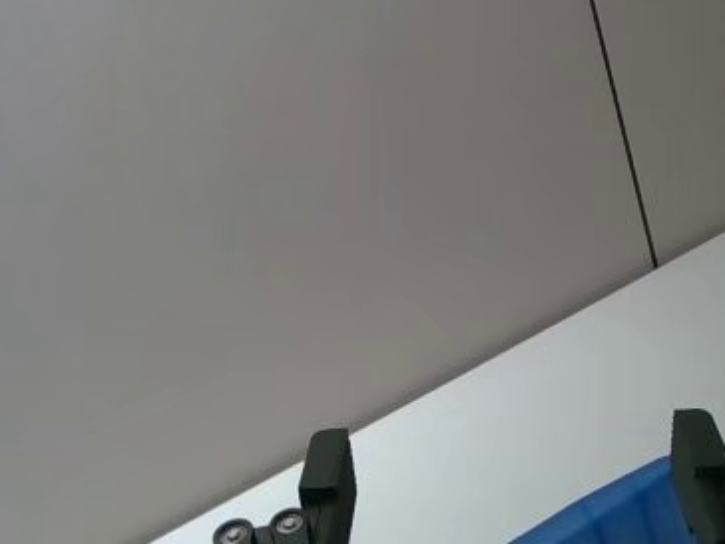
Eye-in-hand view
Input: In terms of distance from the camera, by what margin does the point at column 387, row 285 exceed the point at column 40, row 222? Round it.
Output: ~9 centimetres
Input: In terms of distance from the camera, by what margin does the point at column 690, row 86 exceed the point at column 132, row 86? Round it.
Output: ~13 centimetres
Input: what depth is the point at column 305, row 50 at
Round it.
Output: ~50 centimetres
